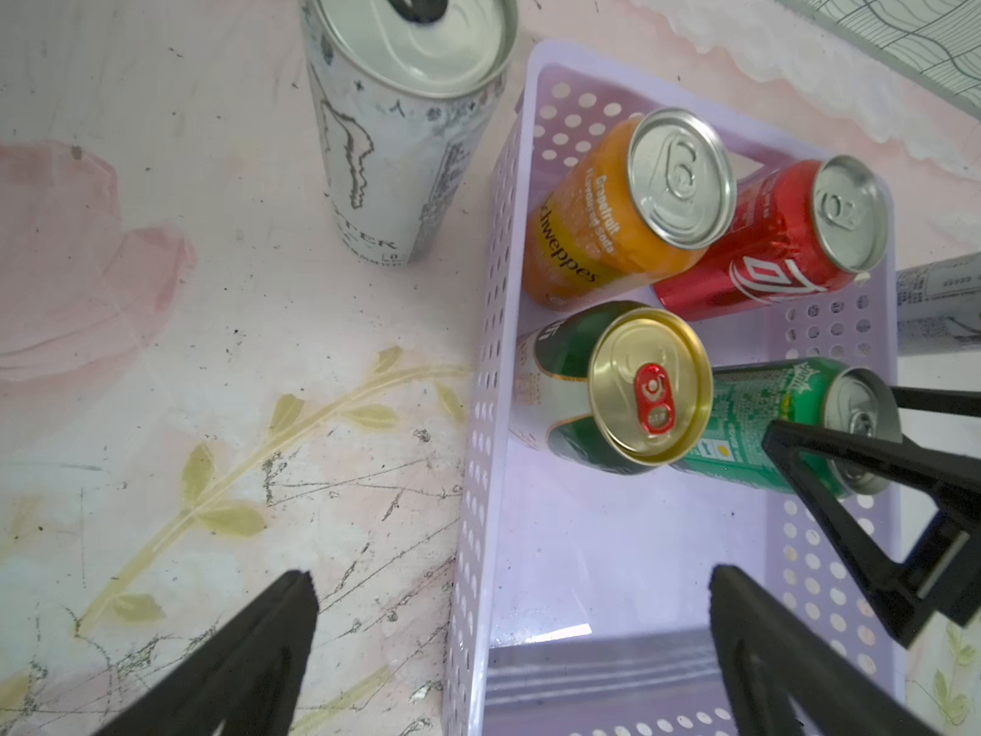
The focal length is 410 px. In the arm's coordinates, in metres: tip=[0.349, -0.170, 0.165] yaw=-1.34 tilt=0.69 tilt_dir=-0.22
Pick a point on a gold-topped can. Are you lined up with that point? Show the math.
Gold-topped can: at (610, 405)
Spot straight below the gripper: (423, 491)
Gap right in the image ≈ 0.050 m
Gap up in the image ≈ 0.042 m
Image right, in the arm's axes = (cos(yaw), sin(yaw)) = (cos(-1.34), sin(-1.34)) = (0.229, -0.973)
Image up, in the arm's axes = (-sin(yaw), cos(yaw)) = (0.973, 0.229)
Move = gap right × image right + gap up × image up = 0.050 × (0.229, -0.973) + 0.042 × (0.973, 0.229) = (0.052, -0.039) m
Target = tip + move = (0.349, -0.170) + (0.052, -0.039) = (0.401, -0.209) m
Length of the move = √(0.052² + (-0.039)²) = 0.065 m
Lined up (within 0.02 m)? 0.065 ≥ 0.02, so no
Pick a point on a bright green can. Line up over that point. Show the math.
Bright green can: at (819, 392)
Spot straight below the gripper: (423, 491)
Gap right in the image ≈ 0.161 m
Gap up in the image ≈ 0.047 m
Image right, in the arm's axes = (cos(yaw), sin(yaw)) = (cos(-1.34), sin(-1.34)) = (0.229, -0.973)
Image up, in the arm's axes = (-sin(yaw), cos(yaw)) = (0.973, 0.229)
Move = gap right × image right + gap up × image up = 0.161 × (0.229, -0.973) + 0.047 × (0.973, 0.229) = (0.083, -0.146) m
Target = tip + move = (0.349, -0.170) + (0.083, -0.146) = (0.432, -0.316) m
Length of the move = √(0.083² + (-0.146)²) = 0.168 m
Already lined up (within 0.02 m)? 0.168 ≥ 0.02, so no
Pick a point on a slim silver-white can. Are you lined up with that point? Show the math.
Slim silver-white can: at (406, 80)
Spot straight below the gripper: (423, 491)
Gap right in the image ≈ -0.026 m
Gap up in the image ≈ 0.115 m
Image right, in the arm's axes = (cos(yaw), sin(yaw)) = (cos(-1.34), sin(-1.34)) = (0.229, -0.973)
Image up, in the arm's axes = (-sin(yaw), cos(yaw)) = (0.973, 0.229)
Move = gap right × image right + gap up × image up = -0.026 × (0.229, -0.973) + 0.115 × (0.973, 0.229) = (0.106, 0.052) m
Target = tip + move = (0.349, -0.170) + (0.106, 0.052) = (0.455, -0.118) m
Length of the move = √(0.106² + 0.052²) = 0.118 m
Lined up (within 0.02 m)? 0.118 ≥ 0.02, so no
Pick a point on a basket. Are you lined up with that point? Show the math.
Basket: at (574, 560)
Spot straight below the gripper: (423, 491)
Gap right in the image ≈ 0.094 m
Gap up in the image ≈ -0.045 m
Image right, in the arm's axes = (cos(yaw), sin(yaw)) = (cos(-1.34), sin(-1.34)) = (0.229, -0.973)
Image up, in the arm's axes = (-sin(yaw), cos(yaw)) = (0.973, 0.229)
Move = gap right × image right + gap up × image up = 0.094 × (0.229, -0.973) + (-0.045) × (0.973, 0.229) = (-0.022, -0.102) m
Target = tip + move = (0.349, -0.170) + (-0.022, -0.102) = (0.327, -0.272) m
Length of the move = √((-0.022)² + (-0.102)²) = 0.104 m
Lined up (within 0.02 m)? 0.104 ≥ 0.02, so no
